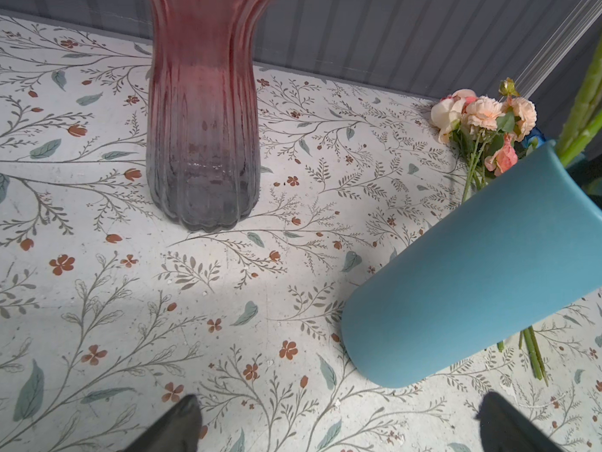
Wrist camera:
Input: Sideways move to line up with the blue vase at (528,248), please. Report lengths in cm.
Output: Right by 9.5 centimeters
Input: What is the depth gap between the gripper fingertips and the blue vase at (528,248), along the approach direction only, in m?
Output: 0.067 meters
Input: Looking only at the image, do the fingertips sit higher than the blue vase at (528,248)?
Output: No
